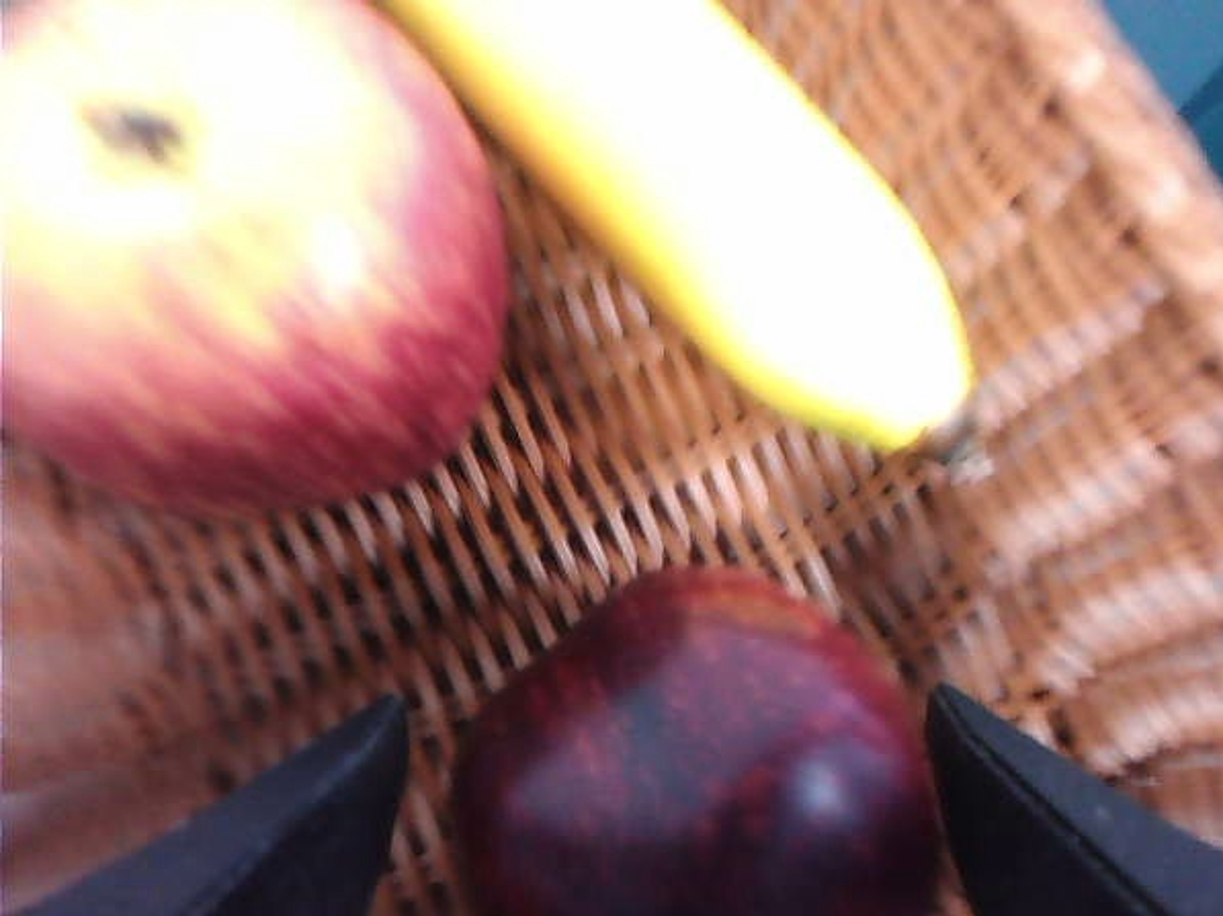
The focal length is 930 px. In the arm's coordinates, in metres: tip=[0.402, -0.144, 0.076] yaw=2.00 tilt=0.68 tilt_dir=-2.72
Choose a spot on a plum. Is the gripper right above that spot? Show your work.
Plum: pixel (695, 787)
Where the gripper would land: (678, 716)
Error right in the image ~ 0.002 m
Error up in the image ~ -0.008 m
Image right, in the arm's axes = (cos(yaw), sin(yaw)) = (cos(2.00), sin(2.00)) = (-0.416, 0.909)
Image up, in the arm's axes = (-sin(yaw), cos(yaw)) = (-0.909, -0.416)
Move = error right * image right + error up * image up = 0.002 * (-0.416, 0.909) + (-0.008) * (-0.909, -0.416) = (0.006, 0.005) m
Target = tip + move = (0.402, -0.144) + (0.006, 0.005) = (0.408, -0.139) m
Distance to move = sqrt(0.006**2 + 0.005**2) = 0.008 m
Lined up (within 0.02 m)? 0.008 < 0.02, so yes
